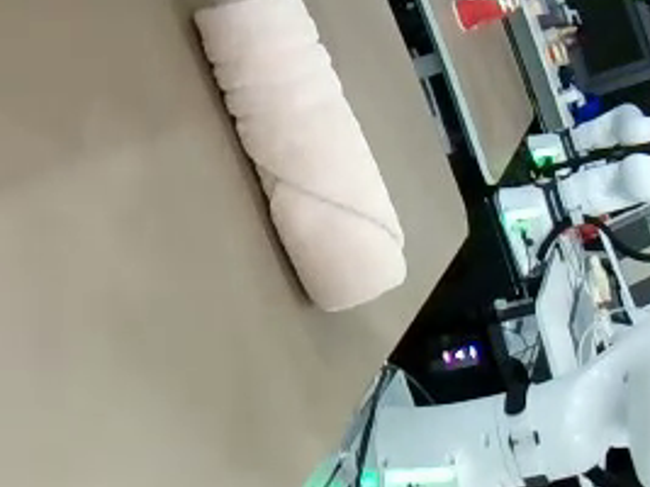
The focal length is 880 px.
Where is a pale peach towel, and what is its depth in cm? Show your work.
Pixel: (334, 217)
Edges: (256, 167), (358, 127)
Span in pixels = √((358 - 256)² + (167 - 127)²) = 110 px
Actual span ≈ 7.1 cm
Depth = focal length × actual span / span in pixels = 880 × 7.1 / 110 = 56.8 cm
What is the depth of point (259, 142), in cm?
55.7
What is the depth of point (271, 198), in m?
0.573
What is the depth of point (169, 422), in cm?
42.4
